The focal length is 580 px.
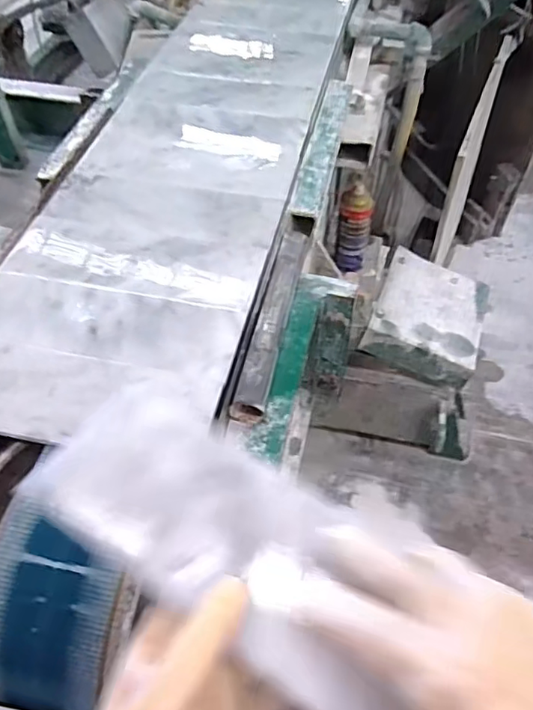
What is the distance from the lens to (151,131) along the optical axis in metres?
0.877

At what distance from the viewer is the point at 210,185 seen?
2.579 feet

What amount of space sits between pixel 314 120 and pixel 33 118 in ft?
2.551

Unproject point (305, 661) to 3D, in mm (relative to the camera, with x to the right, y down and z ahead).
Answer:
(20, 159, 297)

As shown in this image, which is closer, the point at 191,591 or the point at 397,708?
the point at 397,708

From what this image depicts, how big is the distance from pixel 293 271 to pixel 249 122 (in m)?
0.339

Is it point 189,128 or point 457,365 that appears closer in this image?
point 189,128

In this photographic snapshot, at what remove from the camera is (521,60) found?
154.8 centimetres

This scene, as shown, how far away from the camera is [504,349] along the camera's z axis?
1607mm

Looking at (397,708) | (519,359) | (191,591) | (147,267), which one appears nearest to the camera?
(397,708)

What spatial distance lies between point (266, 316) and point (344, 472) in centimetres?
78.5

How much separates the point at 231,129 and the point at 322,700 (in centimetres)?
79.3

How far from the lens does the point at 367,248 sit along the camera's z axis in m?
1.219

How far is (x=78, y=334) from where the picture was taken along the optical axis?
623 mm

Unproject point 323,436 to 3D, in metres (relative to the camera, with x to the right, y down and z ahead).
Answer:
(0.136, 0.197, 1.389)

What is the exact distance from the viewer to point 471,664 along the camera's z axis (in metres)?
0.256

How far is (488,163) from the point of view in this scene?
1736 millimetres

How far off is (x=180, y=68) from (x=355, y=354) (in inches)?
24.22

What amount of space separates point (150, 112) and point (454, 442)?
0.930m

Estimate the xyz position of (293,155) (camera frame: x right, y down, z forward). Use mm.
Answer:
(40, -288, 837)

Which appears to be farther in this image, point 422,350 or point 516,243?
point 516,243

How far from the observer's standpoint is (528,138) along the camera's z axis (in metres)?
1.640

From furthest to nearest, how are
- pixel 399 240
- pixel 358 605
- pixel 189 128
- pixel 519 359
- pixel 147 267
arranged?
pixel 399 240
pixel 519 359
pixel 189 128
pixel 147 267
pixel 358 605
